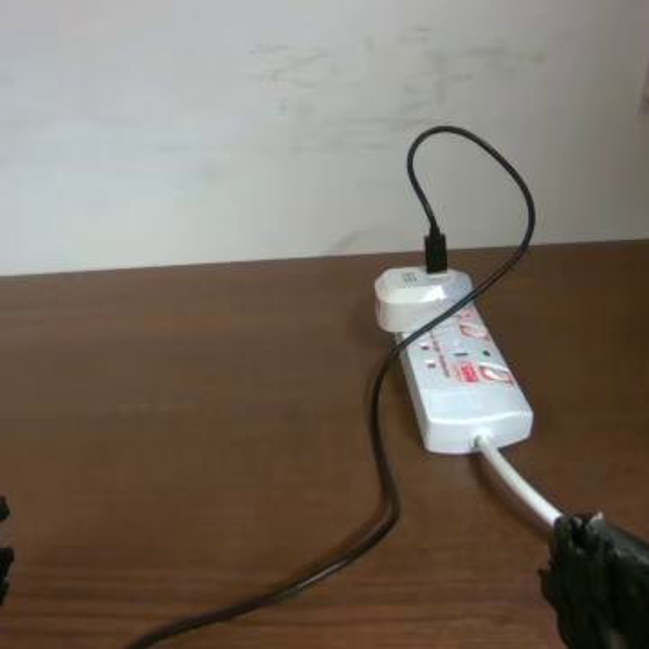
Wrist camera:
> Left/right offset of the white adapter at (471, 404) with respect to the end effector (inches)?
Right 4.4 in
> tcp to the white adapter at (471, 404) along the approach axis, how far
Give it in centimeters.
22.8 cm
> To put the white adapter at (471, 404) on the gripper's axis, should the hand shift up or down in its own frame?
Down
